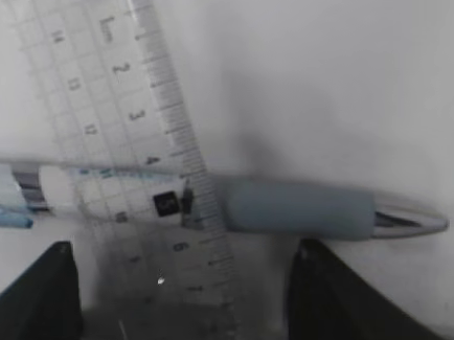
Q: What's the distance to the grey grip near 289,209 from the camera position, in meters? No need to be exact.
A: It's about 0.11m away.
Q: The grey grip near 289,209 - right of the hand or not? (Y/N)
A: Y
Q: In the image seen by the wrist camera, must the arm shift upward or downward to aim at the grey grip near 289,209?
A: Move up in the image.
